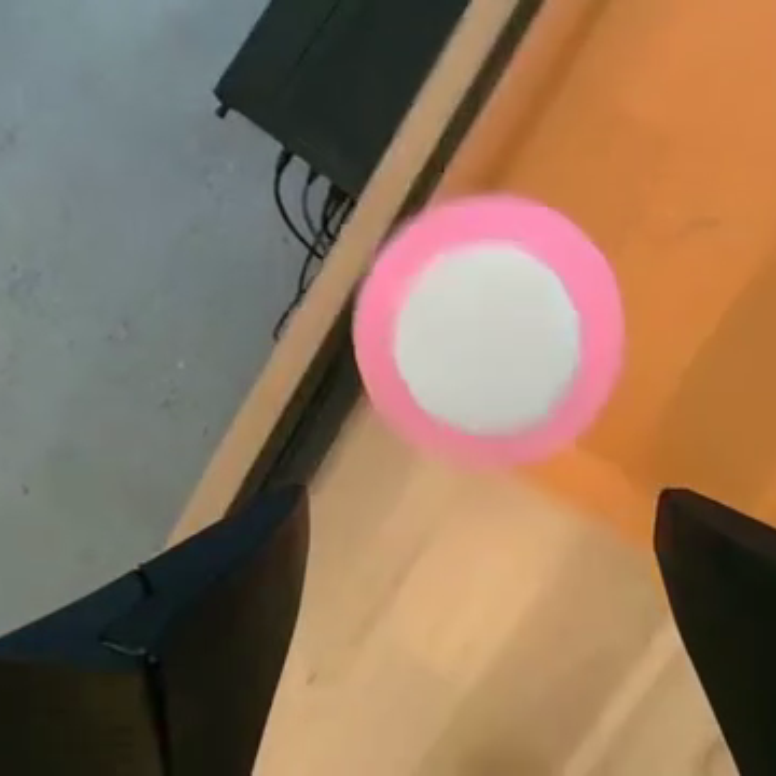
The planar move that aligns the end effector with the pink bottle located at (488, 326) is 0.0 inches to the right and 1.2 inches up.
